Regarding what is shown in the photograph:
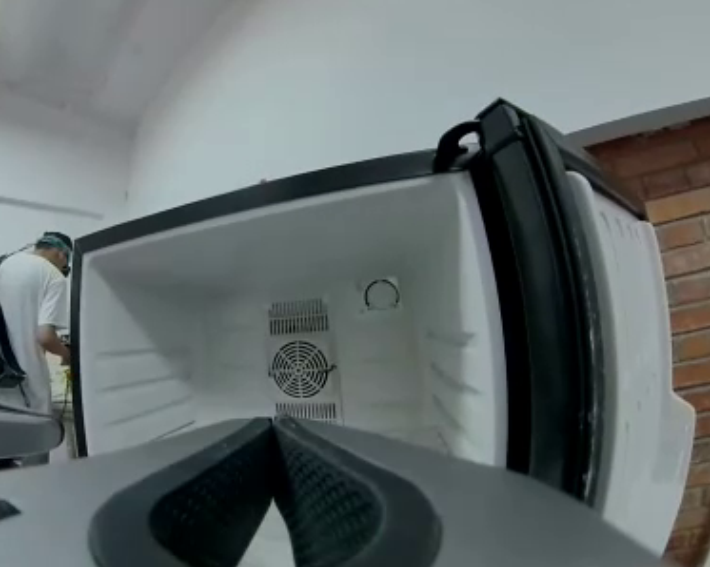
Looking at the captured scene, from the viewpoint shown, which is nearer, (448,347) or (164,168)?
(448,347)

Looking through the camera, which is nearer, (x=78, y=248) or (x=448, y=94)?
(x=78, y=248)

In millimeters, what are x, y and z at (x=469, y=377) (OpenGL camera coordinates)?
(86, -68, -213)

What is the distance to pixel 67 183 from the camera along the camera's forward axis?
1.446 metres

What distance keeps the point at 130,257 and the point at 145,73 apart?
244.7cm

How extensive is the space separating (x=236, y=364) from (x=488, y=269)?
1.175ft

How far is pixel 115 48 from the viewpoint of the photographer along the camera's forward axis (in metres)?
1.207

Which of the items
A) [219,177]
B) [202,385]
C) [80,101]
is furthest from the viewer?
[80,101]

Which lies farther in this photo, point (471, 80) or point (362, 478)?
point (471, 80)

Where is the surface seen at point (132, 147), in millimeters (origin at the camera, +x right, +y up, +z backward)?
(-1944, 1279, -1927)

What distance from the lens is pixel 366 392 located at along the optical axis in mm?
380

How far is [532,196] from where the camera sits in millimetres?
152

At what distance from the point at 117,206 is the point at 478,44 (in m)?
2.620

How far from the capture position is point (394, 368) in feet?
1.252

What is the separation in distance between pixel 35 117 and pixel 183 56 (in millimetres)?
1379

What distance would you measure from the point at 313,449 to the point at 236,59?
166.6 cm

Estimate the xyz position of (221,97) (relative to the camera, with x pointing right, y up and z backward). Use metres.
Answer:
(-0.614, 0.945, -1.174)

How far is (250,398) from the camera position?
389 mm

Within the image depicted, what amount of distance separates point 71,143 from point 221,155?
1.811 metres

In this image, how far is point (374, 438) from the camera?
9.2cm

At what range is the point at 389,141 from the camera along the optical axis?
729 millimetres

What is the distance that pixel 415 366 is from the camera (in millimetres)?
380

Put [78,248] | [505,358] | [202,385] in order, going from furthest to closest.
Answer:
[202,385] → [78,248] → [505,358]
